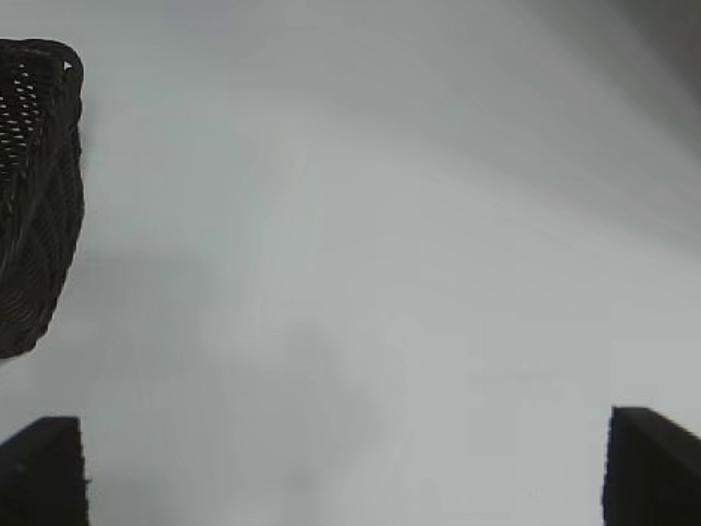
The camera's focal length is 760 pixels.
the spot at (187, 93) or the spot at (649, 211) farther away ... the spot at (187, 93)
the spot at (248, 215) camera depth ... 47.8 centimetres
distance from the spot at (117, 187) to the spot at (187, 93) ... 10.5 centimetres
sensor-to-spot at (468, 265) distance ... 45.4 centimetres
